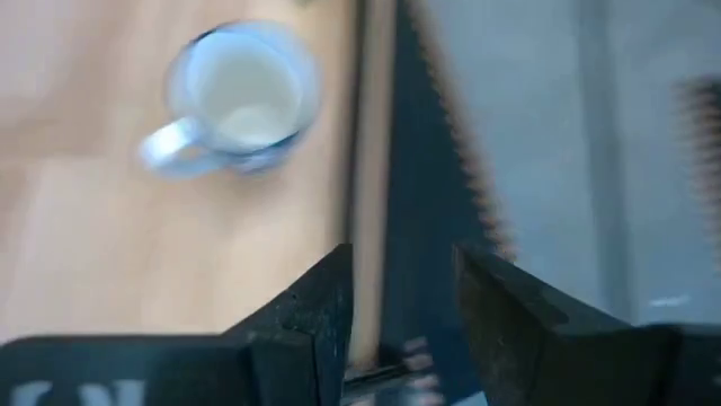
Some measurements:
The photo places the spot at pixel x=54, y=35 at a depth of 30.2 cm.
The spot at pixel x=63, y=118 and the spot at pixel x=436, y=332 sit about 37.6 cm from each other.
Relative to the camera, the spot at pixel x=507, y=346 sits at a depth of 6.8 cm.
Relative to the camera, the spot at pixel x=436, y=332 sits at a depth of 35.1 cm.
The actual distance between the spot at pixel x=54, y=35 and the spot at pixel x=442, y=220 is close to 38.6 cm.
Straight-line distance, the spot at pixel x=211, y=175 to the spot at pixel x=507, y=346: 30.0 cm.
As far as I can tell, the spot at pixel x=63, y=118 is 29.2 cm from the camera.
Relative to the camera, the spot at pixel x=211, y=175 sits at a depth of 31.7 cm.
